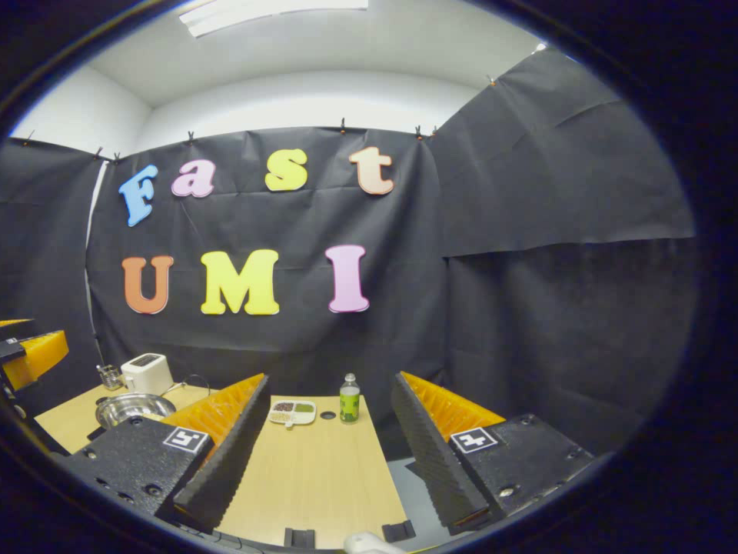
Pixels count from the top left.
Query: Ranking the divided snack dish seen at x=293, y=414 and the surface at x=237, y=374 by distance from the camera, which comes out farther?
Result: the surface at x=237, y=374
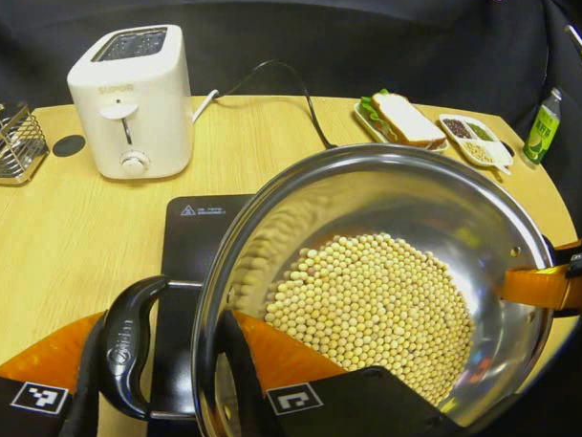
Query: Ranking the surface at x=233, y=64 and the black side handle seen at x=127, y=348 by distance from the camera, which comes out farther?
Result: the surface at x=233, y=64
